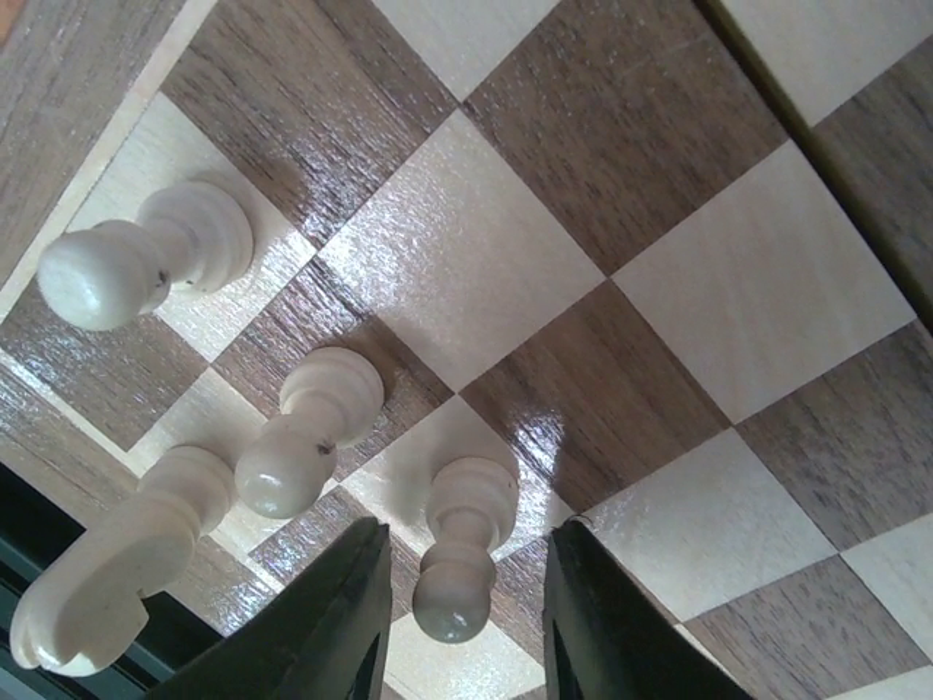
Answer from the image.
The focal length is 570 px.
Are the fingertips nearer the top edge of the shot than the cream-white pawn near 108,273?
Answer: No.
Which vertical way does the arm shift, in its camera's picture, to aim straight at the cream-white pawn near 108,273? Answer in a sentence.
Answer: Judging by the wrist camera, the tool tip reaches alignment with the cream-white pawn near 108,273 by moving up.
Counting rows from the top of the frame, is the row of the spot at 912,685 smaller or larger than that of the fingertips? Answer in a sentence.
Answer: The row number is larger for the spot at 912,685.
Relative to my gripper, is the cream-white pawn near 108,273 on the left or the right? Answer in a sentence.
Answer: To bring the tool in line with the cream-white pawn near 108,273, nudge it left.
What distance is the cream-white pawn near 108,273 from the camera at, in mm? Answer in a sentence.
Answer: The cream-white pawn near 108,273 has a depth from the camera of 63 millimetres.
